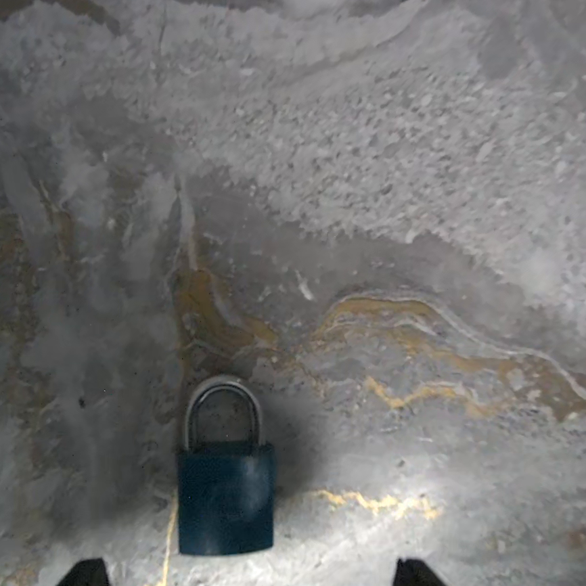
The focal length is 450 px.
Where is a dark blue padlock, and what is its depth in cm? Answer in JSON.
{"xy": [230, 469], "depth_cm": 11.2}
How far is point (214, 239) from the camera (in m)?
0.117
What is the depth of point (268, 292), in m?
0.120
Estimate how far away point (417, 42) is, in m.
0.118
